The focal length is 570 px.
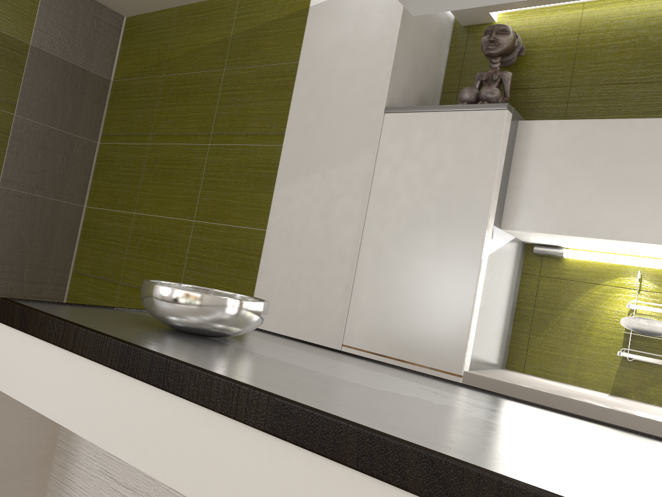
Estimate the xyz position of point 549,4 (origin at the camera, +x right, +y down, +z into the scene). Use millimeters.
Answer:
(950, -1056, 2488)

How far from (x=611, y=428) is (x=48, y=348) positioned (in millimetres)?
1149

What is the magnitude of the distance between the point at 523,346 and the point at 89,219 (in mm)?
2675

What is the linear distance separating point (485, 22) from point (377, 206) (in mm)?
1117

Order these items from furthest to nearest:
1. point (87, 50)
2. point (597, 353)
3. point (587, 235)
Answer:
1. point (87, 50)
2. point (597, 353)
3. point (587, 235)

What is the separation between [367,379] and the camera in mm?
1168

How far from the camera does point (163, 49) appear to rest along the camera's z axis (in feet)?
11.2

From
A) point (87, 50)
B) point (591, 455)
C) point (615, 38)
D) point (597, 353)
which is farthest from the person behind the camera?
point (87, 50)

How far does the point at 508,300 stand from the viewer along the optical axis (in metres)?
2.37

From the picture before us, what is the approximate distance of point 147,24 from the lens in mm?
3560

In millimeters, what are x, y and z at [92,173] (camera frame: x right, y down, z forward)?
(-1521, -476, 3651)

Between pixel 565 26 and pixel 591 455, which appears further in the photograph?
pixel 565 26

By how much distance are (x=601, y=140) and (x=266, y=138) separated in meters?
1.50

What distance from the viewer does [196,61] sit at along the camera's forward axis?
3224 millimetres

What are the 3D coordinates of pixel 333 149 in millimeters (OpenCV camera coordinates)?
(13, -441, 2562)

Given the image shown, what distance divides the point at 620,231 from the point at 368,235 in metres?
0.94

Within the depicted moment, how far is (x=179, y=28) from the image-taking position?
3.36 meters

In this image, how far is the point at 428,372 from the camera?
2141mm

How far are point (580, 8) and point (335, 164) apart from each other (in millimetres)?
1264

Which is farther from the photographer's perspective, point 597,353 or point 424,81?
point 424,81

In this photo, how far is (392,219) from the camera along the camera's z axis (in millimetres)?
2335

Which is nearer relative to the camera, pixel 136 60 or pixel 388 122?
pixel 388 122

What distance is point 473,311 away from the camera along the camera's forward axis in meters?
2.08
